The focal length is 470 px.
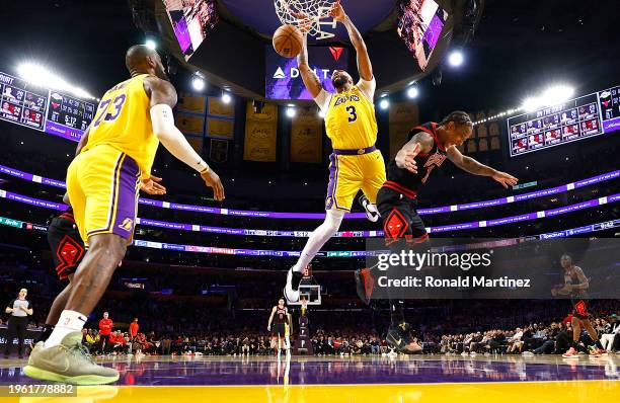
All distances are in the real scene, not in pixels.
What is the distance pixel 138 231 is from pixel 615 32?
30733 millimetres

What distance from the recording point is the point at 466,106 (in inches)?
1299

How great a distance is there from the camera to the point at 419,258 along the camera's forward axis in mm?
29922

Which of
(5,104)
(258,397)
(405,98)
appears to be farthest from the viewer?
(405,98)

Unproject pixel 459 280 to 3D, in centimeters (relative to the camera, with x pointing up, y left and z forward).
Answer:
(-576, -1082, 3422)

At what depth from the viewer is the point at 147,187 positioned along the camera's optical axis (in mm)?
3963

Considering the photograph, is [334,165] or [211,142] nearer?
[334,165]

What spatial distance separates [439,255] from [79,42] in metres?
25.7

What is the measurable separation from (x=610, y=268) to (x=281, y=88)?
81.9 feet

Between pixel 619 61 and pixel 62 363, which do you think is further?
pixel 619 61

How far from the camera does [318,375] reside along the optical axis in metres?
4.12

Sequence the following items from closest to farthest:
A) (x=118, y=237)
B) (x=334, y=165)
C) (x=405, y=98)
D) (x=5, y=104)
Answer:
(x=118, y=237) → (x=334, y=165) → (x=5, y=104) → (x=405, y=98)

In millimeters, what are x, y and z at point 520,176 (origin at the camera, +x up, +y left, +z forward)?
(1761, -14911, 33531)

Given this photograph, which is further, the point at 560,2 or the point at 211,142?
the point at 211,142

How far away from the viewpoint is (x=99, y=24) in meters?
22.0

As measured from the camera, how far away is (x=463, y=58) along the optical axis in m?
25.2

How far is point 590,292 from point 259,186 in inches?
922

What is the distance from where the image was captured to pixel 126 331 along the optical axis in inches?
1122

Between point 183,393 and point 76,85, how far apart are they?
30438 mm

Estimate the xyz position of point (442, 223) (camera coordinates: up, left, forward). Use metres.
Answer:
(-1.65, -10.02, 35.84)

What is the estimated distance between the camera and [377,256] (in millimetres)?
34375

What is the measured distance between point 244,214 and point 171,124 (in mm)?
33280

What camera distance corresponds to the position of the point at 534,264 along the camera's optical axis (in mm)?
31828
